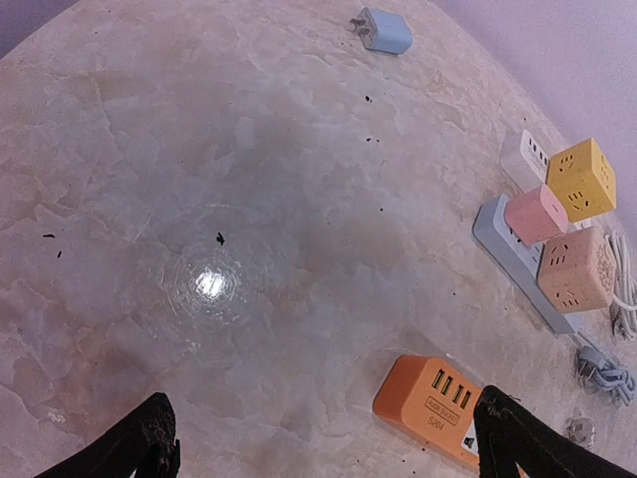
Q1. how far away is the point at 134,310 from the point at 49,119
I need it in cm.
A1. Roughly 13.9 cm

Q2. What's the z-distance of the point at 364,49 from the camera, in cm?
A2. Roughly 29.9 cm

Q3. How much distance lies between the point at 210,68 and the point at 364,49, point to point, in cm?
A3. Roughly 15.2 cm

Q4. Is the distance from the camera to the point at 439,359 greater than the distance to the point at 134,310? Yes or no?
A4. Yes

Q5. I want to know how far the point at 439,359 is from the point at 344,361. I need it in cm.
A5. Roughly 6.0 cm

Q6. What's the distance from my viewpoint to the point at 442,379, in cm?
A6. Roughly 20.2 cm

